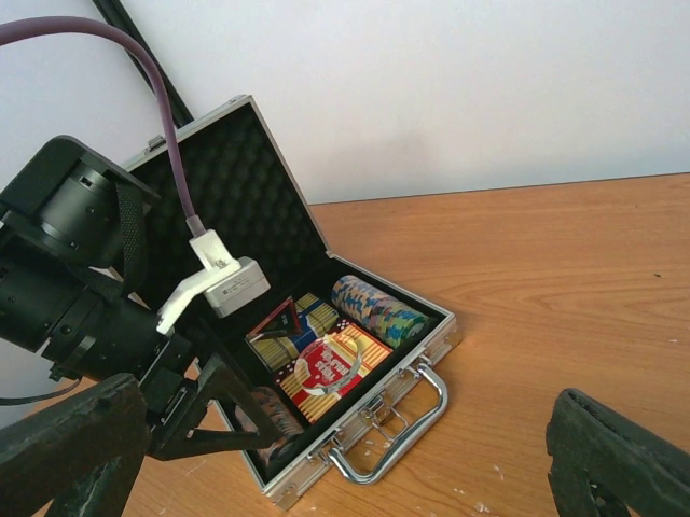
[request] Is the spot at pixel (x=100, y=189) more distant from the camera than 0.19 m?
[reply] yes
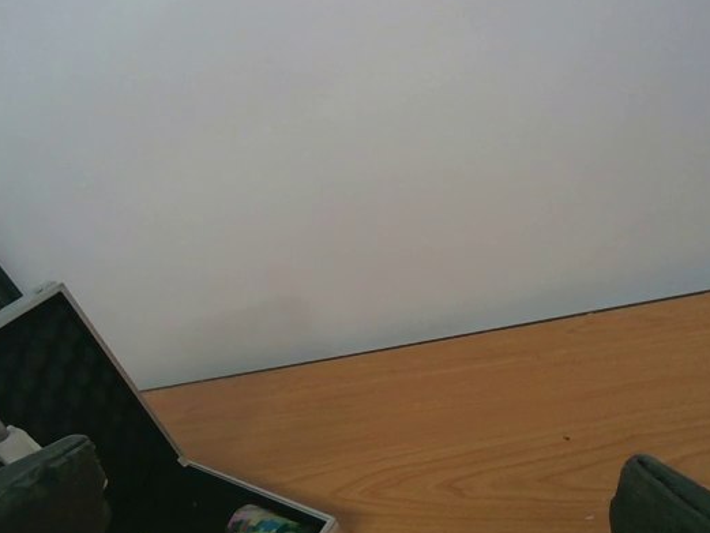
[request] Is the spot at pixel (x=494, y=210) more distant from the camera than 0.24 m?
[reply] yes
